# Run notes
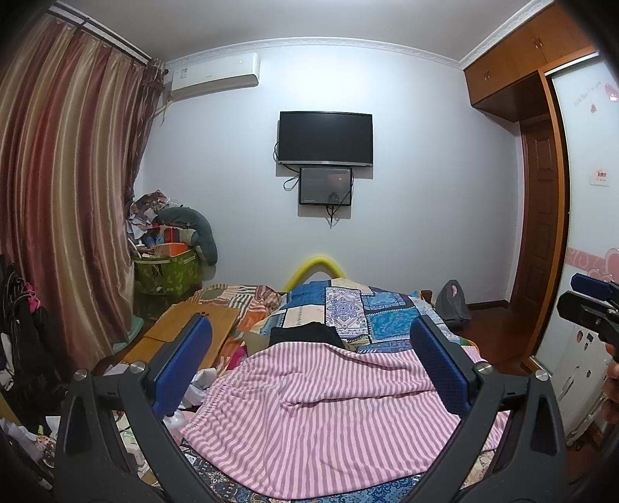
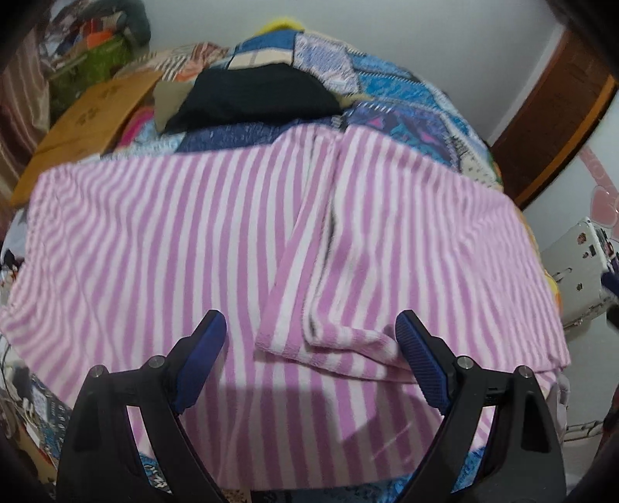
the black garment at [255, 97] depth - 0.28m
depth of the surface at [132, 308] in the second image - 0.11m
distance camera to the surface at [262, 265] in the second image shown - 0.15m
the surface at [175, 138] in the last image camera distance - 0.24m
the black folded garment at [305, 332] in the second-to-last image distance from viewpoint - 0.76m
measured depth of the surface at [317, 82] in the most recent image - 0.33m
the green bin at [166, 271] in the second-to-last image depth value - 1.48m
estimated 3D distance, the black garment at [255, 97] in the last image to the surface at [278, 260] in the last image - 0.27m
